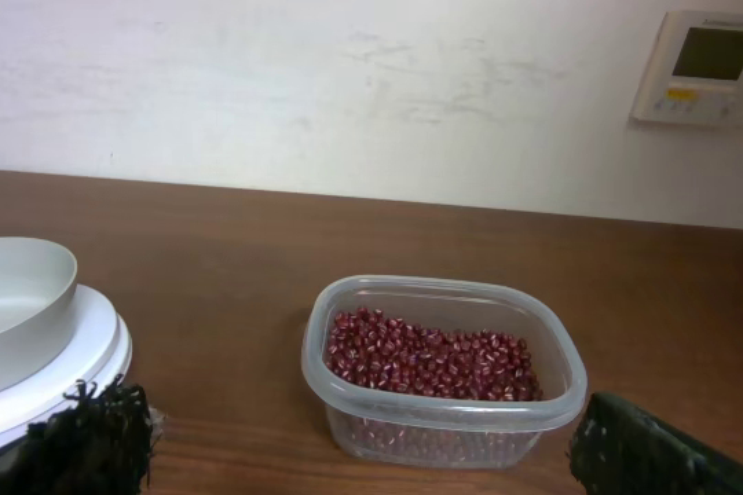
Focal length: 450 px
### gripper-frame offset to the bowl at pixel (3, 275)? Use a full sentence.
Using the gripper's own axes, the move from the fingertips to the bowl at pixel (3, 275) is 0.253 metres to the left, 0.073 metres down and 0.195 metres forward.

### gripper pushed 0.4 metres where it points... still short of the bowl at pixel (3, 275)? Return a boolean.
False

